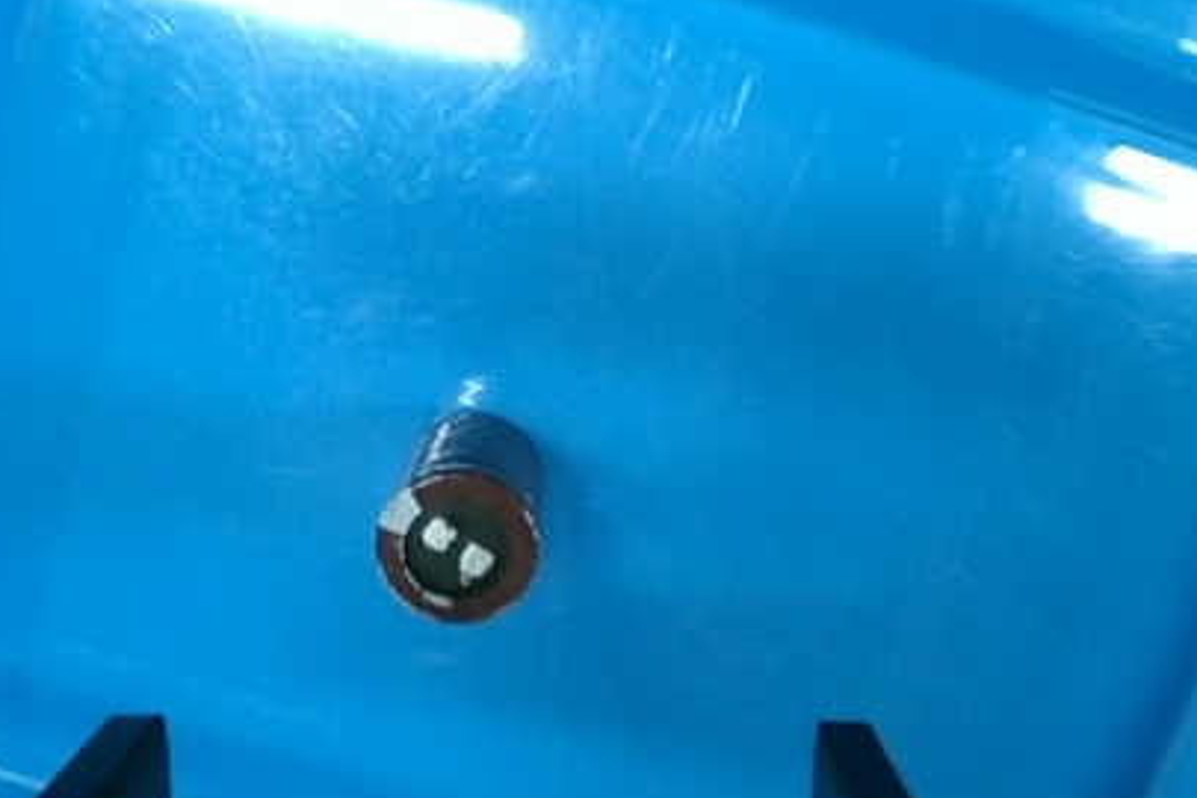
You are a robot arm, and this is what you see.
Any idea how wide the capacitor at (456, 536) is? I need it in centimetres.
2.8 cm

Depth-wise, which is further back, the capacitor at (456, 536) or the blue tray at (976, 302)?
the blue tray

